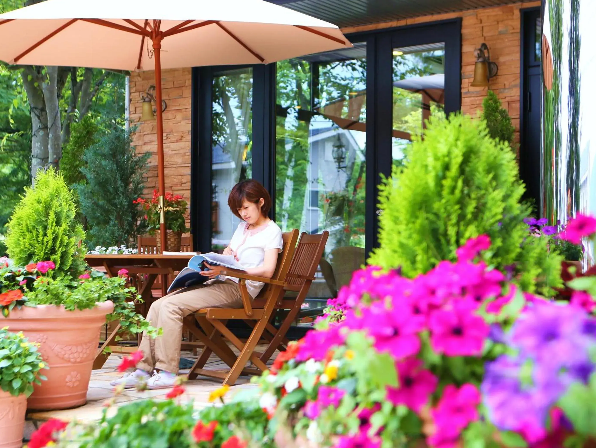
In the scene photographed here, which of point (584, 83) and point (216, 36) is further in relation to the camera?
point (216, 36)

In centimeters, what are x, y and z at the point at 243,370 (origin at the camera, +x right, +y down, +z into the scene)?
(-35, 96, 458)

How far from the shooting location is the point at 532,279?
1.60 meters

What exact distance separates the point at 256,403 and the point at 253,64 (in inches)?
195

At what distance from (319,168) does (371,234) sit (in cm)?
82

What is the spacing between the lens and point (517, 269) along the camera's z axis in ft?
5.35

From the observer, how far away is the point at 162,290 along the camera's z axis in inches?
214

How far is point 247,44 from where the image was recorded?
206 inches

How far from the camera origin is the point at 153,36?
4.90m

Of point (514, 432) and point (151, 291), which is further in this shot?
point (151, 291)

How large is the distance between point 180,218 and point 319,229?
4.30ft

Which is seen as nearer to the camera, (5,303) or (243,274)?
(5,303)

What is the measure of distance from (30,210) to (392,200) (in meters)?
2.48

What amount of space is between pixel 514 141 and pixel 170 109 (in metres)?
3.48

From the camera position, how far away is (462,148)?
158 cm

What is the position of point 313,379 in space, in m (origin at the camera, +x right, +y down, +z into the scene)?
(0.03, 0.35, 1.55)

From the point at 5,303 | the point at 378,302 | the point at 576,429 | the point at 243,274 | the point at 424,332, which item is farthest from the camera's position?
the point at 243,274

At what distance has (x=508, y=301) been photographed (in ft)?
4.26

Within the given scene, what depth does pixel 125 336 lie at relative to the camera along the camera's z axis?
5.78 meters

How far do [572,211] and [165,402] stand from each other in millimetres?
1830

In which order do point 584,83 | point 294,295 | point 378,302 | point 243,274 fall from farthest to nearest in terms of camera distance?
point 294,295 > point 243,274 > point 584,83 > point 378,302

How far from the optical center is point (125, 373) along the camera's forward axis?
420 cm

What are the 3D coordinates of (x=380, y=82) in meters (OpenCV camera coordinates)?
(0.73, -1.25, 6.20)
